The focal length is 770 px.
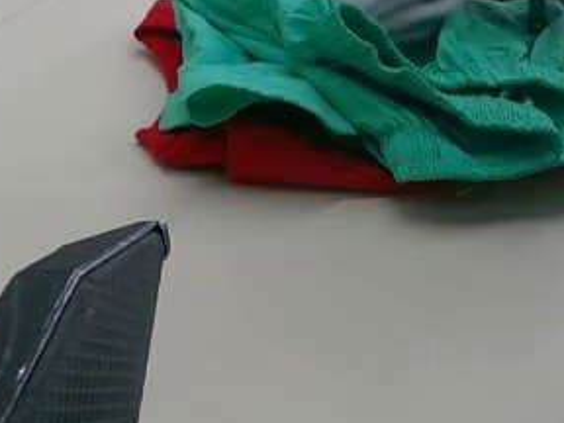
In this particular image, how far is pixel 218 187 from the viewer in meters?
0.371

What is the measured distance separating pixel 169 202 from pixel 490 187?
163 millimetres

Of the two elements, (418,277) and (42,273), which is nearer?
(42,273)

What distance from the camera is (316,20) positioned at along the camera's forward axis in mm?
392

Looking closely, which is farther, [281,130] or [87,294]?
[281,130]

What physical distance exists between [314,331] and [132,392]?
198 millimetres

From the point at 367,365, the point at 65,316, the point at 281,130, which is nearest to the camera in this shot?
the point at 65,316

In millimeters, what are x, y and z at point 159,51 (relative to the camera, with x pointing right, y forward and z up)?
(-79, 500, 104)

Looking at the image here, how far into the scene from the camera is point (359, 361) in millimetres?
272

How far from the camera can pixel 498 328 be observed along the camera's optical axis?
0.295 metres

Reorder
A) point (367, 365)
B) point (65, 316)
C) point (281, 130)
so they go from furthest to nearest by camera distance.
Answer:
point (281, 130) > point (367, 365) > point (65, 316)

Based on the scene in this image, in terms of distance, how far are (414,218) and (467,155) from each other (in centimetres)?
4.5

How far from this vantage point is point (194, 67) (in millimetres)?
396

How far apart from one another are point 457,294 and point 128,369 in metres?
0.241

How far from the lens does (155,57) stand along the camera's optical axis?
49.9 centimetres

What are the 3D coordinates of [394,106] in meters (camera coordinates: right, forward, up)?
(0.057, 0.377, 0.053)

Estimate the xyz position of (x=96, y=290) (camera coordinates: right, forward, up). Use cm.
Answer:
(-1.8, 7.9, -0.8)

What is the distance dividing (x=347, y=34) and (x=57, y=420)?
0.330 metres

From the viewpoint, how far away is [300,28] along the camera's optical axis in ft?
1.318

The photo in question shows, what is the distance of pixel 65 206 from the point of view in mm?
347

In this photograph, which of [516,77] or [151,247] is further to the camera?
[516,77]

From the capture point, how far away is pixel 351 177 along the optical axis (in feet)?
1.222

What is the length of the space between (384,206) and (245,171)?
6.9 centimetres
